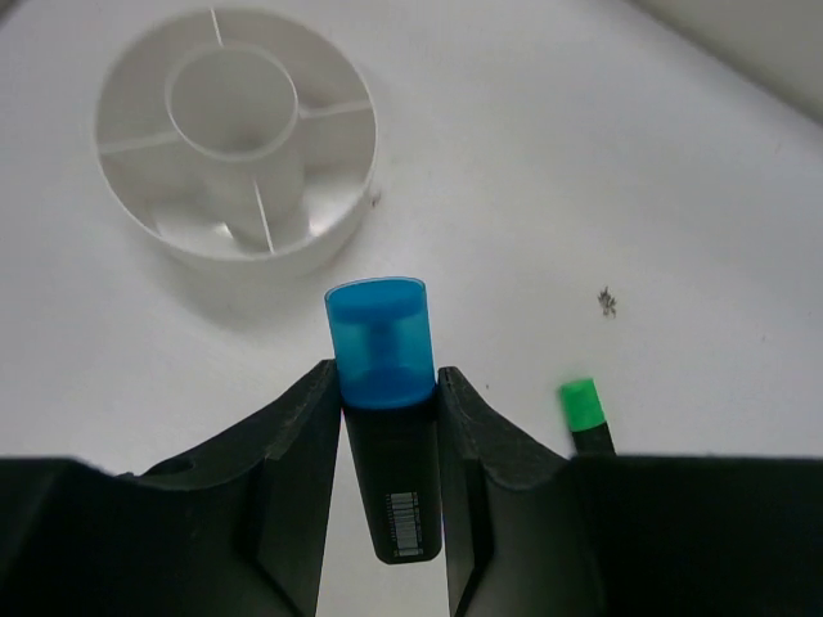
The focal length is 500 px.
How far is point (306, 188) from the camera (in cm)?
32.2
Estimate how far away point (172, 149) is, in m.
0.281
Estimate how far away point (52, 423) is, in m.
0.311
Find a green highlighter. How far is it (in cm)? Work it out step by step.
Position in the image: (587, 424)
Opposite edges: (567, 424), (604, 413)
Size in pixels = √((604 - 567)² + (424 - 413)²) = 39 px
Real size ≈ 2.7 cm
Distance from the camera = focal length · real size / size in pixels = 500 · 2.7 / 39 = 34.6 cm
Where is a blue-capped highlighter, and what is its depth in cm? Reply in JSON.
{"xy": [378, 315], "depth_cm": 12.9}
